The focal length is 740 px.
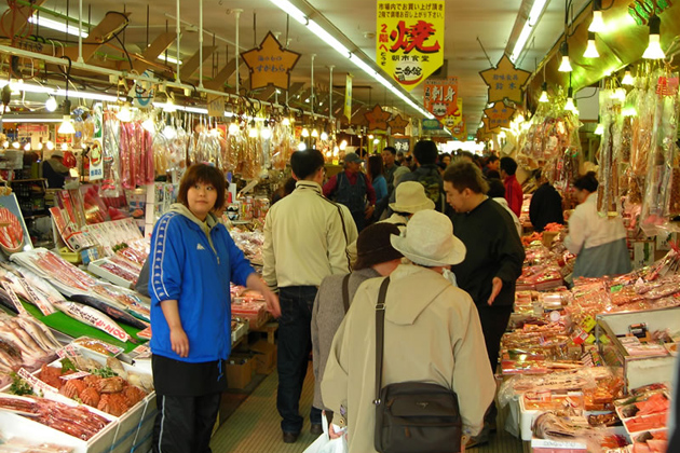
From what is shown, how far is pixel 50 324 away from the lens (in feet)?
16.9

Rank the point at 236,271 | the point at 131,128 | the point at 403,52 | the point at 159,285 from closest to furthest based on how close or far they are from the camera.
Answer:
the point at 159,285
the point at 236,271
the point at 131,128
the point at 403,52

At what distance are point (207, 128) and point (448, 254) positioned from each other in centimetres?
609

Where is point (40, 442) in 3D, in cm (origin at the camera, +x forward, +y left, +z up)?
(368, 148, -107)

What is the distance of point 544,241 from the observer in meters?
9.73

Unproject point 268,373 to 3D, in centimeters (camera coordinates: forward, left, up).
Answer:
(671, 65, -133)

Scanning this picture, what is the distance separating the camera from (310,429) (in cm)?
532

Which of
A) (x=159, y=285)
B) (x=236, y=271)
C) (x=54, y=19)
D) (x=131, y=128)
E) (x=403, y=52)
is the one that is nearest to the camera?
(x=159, y=285)

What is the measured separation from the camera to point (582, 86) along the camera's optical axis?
33.4ft

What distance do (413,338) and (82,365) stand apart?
2542mm

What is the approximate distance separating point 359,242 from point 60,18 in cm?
936

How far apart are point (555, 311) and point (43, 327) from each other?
4025 millimetres

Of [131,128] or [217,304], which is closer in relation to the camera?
[217,304]

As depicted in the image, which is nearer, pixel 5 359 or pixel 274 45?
pixel 5 359

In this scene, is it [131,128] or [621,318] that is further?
[131,128]

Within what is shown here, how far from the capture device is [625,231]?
6.66 metres

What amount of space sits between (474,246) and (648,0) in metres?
2.33

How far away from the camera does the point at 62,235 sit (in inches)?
255

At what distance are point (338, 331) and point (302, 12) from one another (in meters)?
7.38

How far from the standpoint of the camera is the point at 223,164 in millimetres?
8789

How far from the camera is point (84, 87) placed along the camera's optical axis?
8.95 metres

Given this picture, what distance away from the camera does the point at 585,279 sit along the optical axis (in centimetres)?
671

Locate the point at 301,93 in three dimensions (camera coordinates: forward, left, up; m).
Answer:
(20.14, 1.04, 3.61)
